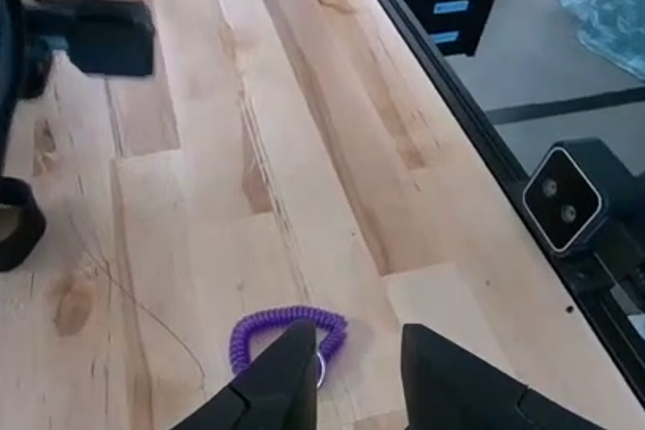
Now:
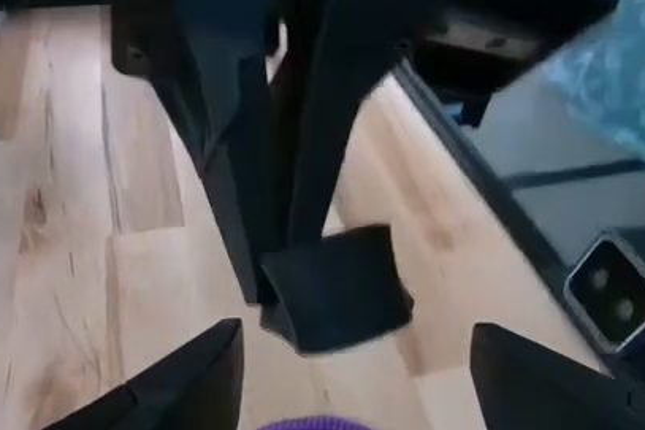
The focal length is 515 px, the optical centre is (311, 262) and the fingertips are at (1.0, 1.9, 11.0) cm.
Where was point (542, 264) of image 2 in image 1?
[508, 180]
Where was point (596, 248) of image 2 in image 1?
[549, 158]
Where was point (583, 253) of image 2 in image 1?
[539, 164]
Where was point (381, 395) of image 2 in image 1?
[353, 291]
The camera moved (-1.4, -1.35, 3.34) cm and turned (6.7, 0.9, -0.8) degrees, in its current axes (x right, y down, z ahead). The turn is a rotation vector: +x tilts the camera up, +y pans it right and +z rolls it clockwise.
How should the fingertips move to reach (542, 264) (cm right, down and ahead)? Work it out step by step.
Same point in image 1: (508, 180)
Lens distortion: small
With the camera's turn undone = (508, 180) rotated by (-6.7, -0.9, 0.8) degrees = (497, 244)
Shift in x = 497 - 542 = -45 px
Pixels from centre = 497 - 311 = 186 px
Depth = (focal length * move right - pixels from centre * move ahead) / shift = (515 * (-1.4) - 186 * 3.34) / (-45) = (-721 - 621.24) / (-45) = -1342.24 / (-45) = 29.8 cm
Right of the camera = (x - centre x) * depth / focal length = (542 - 311) * 29.8 / 515 = 13.4 cm
Down from the camera = (y - centre y) * depth / focal length = (264 - 262) * 29.8 / 515 = 0.1 cm
From the fingertips = (right, down, depth) - fingertips = (13.4, 0.1, 29.8) - (1.0, 1.9, 11.0) = (12.4, -1.8, 18.8) cm
Between the fingers? no
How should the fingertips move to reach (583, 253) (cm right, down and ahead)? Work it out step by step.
Same point in image 1: (539, 164)
Lens distortion: small
With the camera's turn undone = (539, 164) rotated by (-6.7, -0.9, 0.8) degrees = (527, 229)
Shift in x = 527 - 583 = -56 px
Pixels from centre = 527 - 311 = 216 px
Depth = (focal length * move right - pixels from centre * move ahead) / shift = (515 * (-1.4) - 216 * 3.34) / (-56) = (-721 - 721.44) / (-56) = -1442.44 / (-56) = 25.8 cm
Right of the camera = (x - centre x) * depth / focal length = (583 - 311) * 25.8 / 515 = 13.6 cm
Down from the camera = (y - centre y) * depth / focal length = (253 - 262) * 25.8 / 515 = -0.5 cm
From the fingertips = (right, down, depth) - fingertips = (13.6, -0.5, 25.8) - (1.0, 1.9, 11.0) = (12.6, -2.4, 14.8) cm
Between the fingers? no
